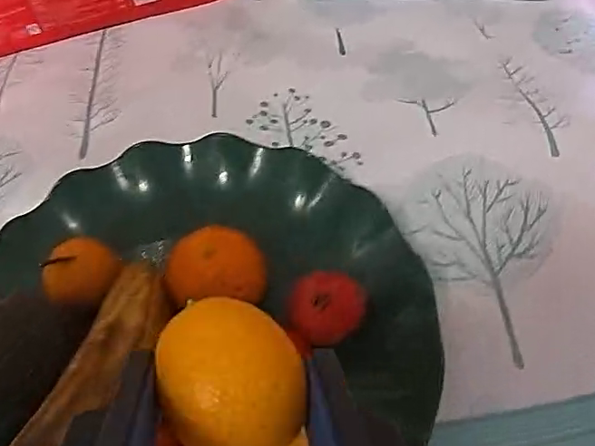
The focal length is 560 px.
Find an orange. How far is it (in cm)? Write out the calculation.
Pixel: (216, 261)
Edges: (166, 267), (266, 263)
Apparent size = √((266 - 166)² + (267 - 263)²) = 100 px
Real size ≈ 4.5 cm
Depth = focal length × real size / apparent size = 560 × 4.5 / 100 = 25.2 cm
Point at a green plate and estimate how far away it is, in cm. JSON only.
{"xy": [301, 212], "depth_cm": 28.1}
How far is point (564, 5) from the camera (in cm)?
37.5
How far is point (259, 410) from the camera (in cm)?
10.6
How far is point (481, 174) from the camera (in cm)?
29.6
